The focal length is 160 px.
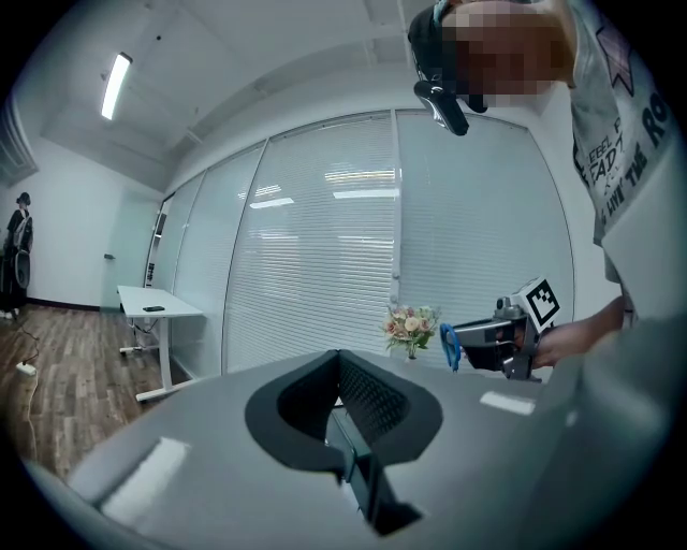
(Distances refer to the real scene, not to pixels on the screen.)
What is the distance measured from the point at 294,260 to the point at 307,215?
28.2 centimetres

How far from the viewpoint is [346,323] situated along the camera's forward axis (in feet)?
2.501

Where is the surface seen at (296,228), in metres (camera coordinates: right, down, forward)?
(-0.254, -0.262, 0.940)

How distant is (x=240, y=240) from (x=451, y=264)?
133.1 cm

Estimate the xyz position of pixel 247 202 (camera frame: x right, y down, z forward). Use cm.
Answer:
(-73.2, -55.5, 113.9)

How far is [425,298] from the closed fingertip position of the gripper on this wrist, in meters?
0.686

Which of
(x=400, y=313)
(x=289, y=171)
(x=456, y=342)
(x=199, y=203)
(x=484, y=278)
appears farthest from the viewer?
(x=199, y=203)

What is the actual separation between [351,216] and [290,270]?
454 millimetres

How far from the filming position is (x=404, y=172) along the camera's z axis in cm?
79.1

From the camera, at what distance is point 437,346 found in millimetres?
629

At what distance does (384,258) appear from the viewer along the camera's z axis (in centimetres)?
75.4

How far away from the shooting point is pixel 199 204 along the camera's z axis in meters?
1.466

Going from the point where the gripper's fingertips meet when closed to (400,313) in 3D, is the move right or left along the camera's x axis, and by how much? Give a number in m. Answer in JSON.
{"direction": "right", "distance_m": 0.180}

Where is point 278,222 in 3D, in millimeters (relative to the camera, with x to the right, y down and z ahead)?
(-393, -318, 993)

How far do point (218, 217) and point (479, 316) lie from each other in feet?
6.535

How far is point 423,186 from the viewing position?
29.49 inches

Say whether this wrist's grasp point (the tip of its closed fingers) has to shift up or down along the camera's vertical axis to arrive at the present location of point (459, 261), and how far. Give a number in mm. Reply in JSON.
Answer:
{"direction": "up", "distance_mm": 101}

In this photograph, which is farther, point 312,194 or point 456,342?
point 312,194

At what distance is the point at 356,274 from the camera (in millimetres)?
784

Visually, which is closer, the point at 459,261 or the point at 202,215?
the point at 459,261

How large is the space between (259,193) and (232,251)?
1.610ft

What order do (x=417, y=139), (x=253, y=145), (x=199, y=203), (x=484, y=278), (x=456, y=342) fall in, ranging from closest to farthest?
(x=456, y=342) → (x=484, y=278) → (x=417, y=139) → (x=253, y=145) → (x=199, y=203)

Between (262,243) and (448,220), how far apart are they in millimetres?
1093

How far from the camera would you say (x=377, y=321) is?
0.719 metres

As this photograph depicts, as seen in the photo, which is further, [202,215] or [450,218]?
[202,215]

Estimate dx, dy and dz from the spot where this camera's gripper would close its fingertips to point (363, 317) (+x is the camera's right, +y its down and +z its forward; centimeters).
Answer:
(10.5, 16.1, 63.3)

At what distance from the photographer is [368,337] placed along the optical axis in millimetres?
720
